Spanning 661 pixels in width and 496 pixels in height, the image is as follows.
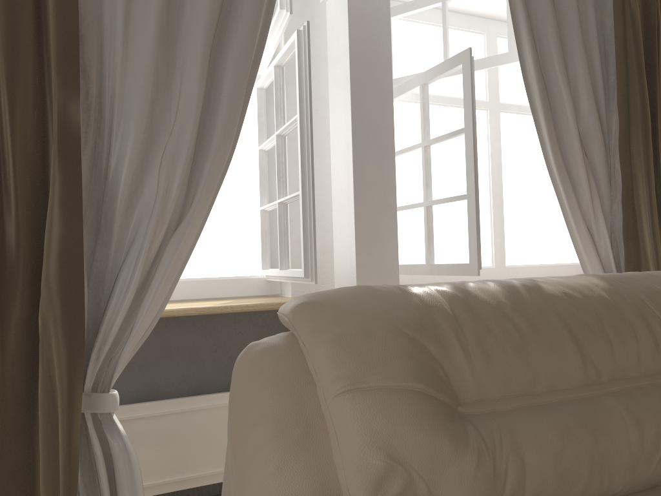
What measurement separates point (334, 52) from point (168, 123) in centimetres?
100

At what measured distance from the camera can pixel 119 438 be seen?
61.0 inches

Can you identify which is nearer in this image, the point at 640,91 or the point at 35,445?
the point at 35,445

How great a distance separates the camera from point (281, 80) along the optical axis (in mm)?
2301

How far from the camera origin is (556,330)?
4.10ft

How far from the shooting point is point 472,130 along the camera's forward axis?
228 centimetres

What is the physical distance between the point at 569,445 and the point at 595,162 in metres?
1.63

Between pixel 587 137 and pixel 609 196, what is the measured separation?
0.87ft

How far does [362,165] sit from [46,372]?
53.9 inches

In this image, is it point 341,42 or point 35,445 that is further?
point 341,42

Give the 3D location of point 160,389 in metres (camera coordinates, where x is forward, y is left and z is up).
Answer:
(2.30, 0.68, -0.57)

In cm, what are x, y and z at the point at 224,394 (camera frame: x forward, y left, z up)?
(229, 43, -59)

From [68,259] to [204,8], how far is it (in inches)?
32.0

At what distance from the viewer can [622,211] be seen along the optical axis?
92.0 inches

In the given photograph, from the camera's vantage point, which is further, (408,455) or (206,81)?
(206,81)

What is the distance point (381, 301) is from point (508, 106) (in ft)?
8.04

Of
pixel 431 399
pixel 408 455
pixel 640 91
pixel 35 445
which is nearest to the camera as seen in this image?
pixel 408 455

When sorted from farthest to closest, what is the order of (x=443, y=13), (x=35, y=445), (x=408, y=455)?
(x=443, y=13)
(x=35, y=445)
(x=408, y=455)

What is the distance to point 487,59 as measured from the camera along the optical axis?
260 centimetres

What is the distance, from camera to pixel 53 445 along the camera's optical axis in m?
1.44

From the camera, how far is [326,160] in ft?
8.68

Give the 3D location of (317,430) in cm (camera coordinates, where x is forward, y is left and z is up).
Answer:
(105, 2, -33)

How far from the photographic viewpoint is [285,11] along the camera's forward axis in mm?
1985
